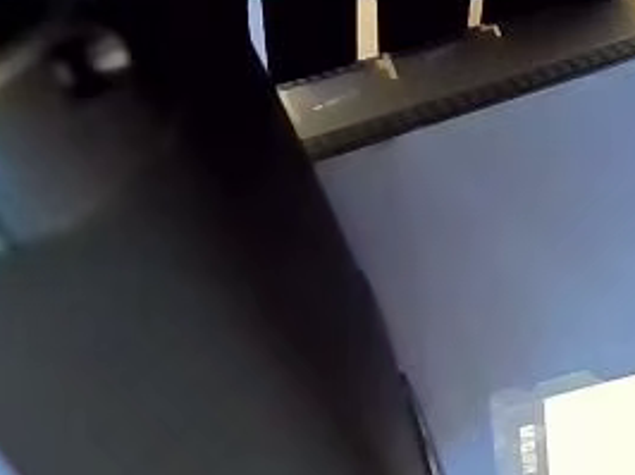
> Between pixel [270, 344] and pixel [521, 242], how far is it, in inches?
1.6 in.
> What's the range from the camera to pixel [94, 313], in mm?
62 mm.
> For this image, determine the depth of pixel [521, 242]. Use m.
0.092 m.
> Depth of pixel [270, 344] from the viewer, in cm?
6.8 cm.
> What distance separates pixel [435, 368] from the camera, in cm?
10.3 cm.
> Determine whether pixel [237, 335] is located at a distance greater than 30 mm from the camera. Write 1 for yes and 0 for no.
1
